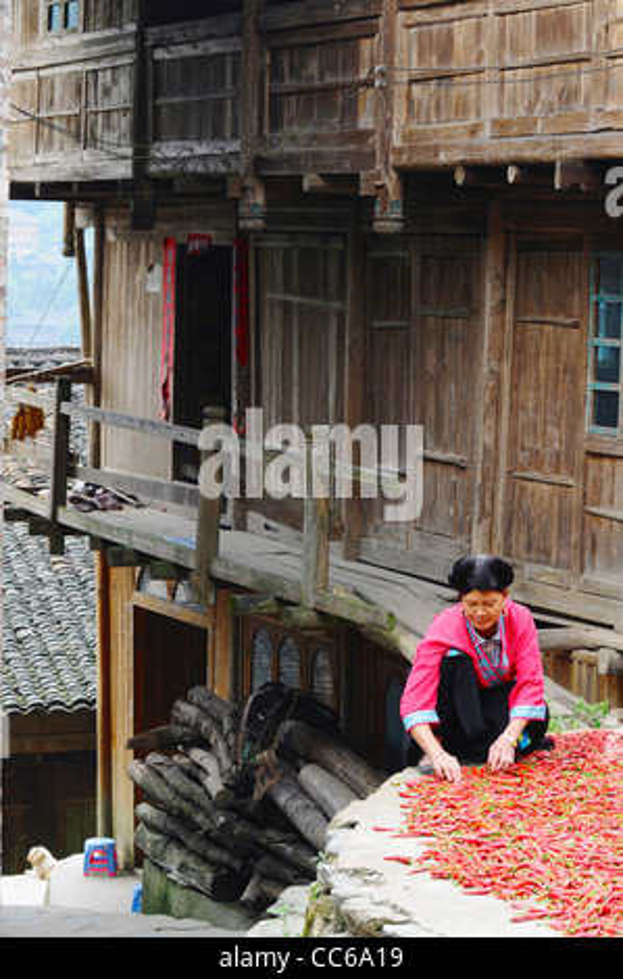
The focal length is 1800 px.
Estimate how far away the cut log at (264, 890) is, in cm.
1322.7
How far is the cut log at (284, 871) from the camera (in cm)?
1310.2
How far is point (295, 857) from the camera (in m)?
12.859
